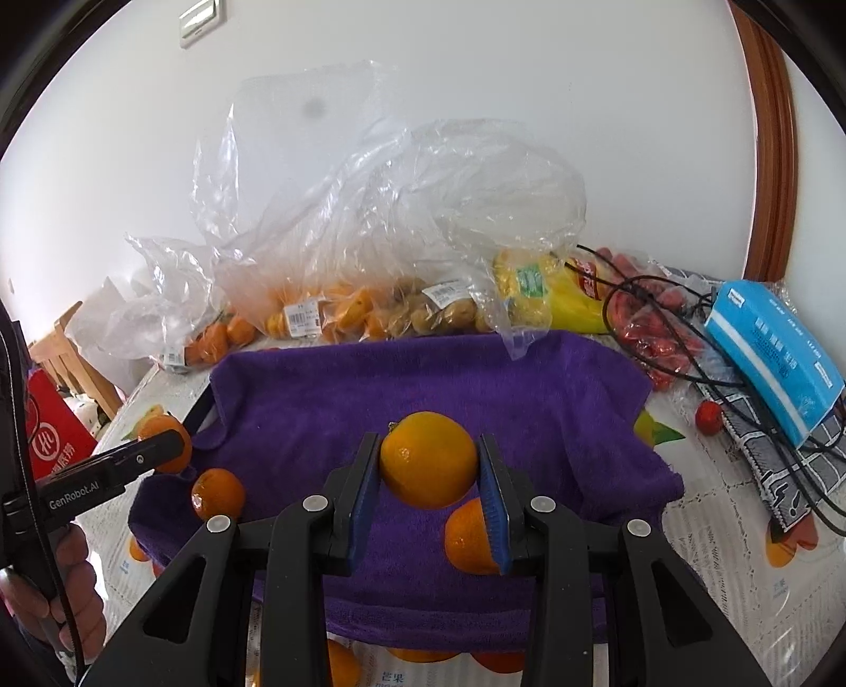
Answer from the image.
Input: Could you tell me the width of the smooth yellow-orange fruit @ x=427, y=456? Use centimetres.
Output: 3.3 centimetres.
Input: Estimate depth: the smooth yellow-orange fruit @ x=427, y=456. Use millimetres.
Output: 98 millimetres.
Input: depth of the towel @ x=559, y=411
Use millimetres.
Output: 217 millimetres.
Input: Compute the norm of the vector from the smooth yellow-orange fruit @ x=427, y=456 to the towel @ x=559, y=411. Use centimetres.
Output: 15.1 centimetres.
